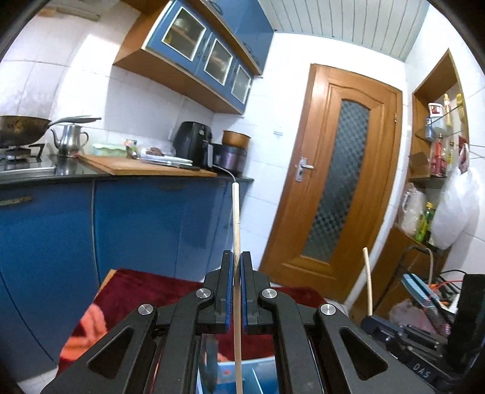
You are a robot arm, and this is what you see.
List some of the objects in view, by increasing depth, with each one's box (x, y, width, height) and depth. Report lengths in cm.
- wooden cutting board: [78, 154, 139, 23]; 48.3 cm
- black air fryer: [173, 122, 39, 46]; 105.2 cm
- wooden door: [260, 65, 142, 237]; 127.0 cm
- brown pot: [222, 130, 28, 20]; 133.5 cm

